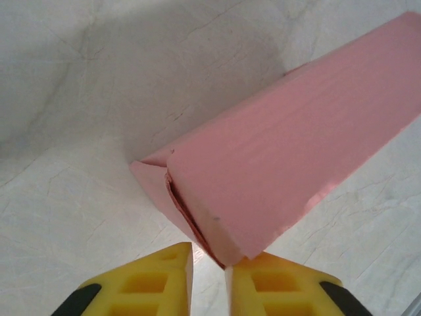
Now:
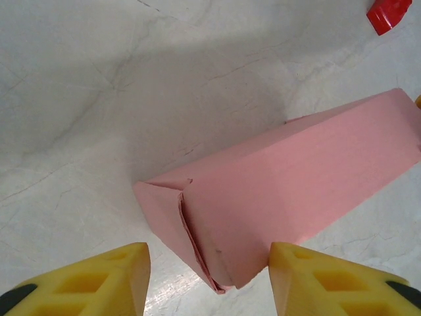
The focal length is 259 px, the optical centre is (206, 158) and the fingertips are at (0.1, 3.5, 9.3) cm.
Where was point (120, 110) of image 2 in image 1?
[95, 82]
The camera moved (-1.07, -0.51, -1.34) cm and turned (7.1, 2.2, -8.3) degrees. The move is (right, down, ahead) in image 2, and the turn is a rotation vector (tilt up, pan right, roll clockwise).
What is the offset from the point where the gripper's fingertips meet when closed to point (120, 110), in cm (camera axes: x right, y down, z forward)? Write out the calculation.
In image 1: (95, 82)
Lens distortion: small
Corrected for the turn = (95, 82) rotated by (-7.1, -2.2, 8.3) degrees = (97, 99)
Parallax in x = 97 − 120 = -23 px
Pixels from centre = 97 − 206 = -109 px
Depth = (focal length × move right − pixels from centre × move ahead) / parallax = (259 × (-1.07) − (-109) × (-1.34)) / (-23) = (-277.13 − 146.06) / (-23) = -423.19 / (-23) = 18.4 cm
Right of the camera = (x − centre x) × depth / focal length = (120 − 206) × 18.4 / 259 = -6.1 cm
Down from the camera = (y − centre y) × depth / focal length = (110 − 158) × 18.4 / 259 = -3.4 cm
From the fingertips = (right, down, depth) − fingertips = (-6.1, -3.4, 18.4) − (0.1, 3.5, 9.3) = (-6.2, -6.9, 9.1) cm
If I closed now, would that point be between the fingertips? no
